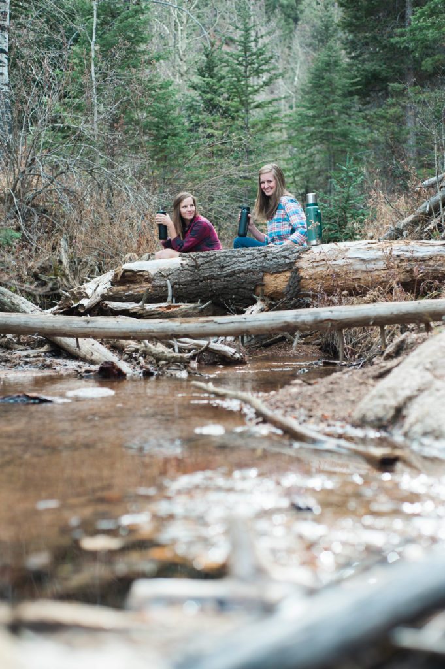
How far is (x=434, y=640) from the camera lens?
1.10 metres

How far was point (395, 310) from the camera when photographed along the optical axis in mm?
4734

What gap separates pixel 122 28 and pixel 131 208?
799 centimetres

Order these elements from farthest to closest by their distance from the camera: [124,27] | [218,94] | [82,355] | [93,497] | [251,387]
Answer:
[218,94], [124,27], [82,355], [251,387], [93,497]

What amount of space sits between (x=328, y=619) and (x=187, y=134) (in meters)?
15.7

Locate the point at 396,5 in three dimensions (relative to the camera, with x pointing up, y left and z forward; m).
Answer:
(12.00, -6.36, 21.03)

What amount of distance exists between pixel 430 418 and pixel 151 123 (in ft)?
45.4

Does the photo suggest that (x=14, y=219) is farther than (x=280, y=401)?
Yes

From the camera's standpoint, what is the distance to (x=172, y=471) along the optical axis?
249 centimetres

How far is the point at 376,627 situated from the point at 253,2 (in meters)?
41.4

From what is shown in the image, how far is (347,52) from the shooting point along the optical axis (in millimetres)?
21844

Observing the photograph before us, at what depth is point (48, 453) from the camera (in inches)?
112

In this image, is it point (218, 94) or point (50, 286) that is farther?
point (218, 94)

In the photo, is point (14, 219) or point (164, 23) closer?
point (14, 219)

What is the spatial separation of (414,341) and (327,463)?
2271 millimetres

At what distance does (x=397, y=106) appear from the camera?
63.9 feet

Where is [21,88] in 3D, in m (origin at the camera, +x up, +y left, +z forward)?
(4.00, 3.26, 9.38)

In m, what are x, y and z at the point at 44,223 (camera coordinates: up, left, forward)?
(1.72, 2.75, 8.92)

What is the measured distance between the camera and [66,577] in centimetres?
157

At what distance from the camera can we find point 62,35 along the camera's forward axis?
37.9 ft

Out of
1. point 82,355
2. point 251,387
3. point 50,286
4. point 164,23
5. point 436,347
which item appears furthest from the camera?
point 164,23

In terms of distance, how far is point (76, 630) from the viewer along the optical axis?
1.28m

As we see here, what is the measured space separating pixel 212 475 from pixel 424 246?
496cm
